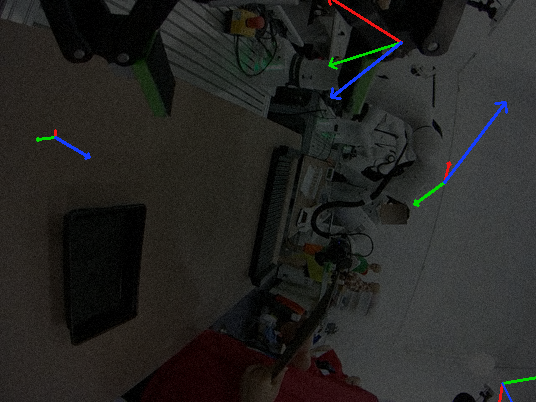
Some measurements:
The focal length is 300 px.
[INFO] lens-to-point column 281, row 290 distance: 5.15 metres
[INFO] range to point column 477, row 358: 2.70 metres
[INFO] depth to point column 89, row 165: 0.33 metres
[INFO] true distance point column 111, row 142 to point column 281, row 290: 5.13 metres
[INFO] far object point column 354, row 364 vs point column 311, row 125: Point column 354, row 364
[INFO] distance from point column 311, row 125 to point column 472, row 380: 5.45 metres
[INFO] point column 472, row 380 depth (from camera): 3.80 metres
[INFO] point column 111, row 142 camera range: 0.36 metres
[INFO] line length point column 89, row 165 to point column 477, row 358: 4.28 metres
